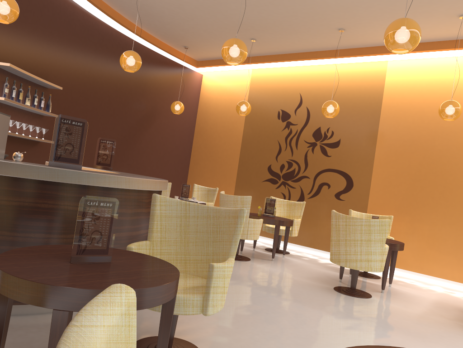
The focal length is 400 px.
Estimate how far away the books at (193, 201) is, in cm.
790.9
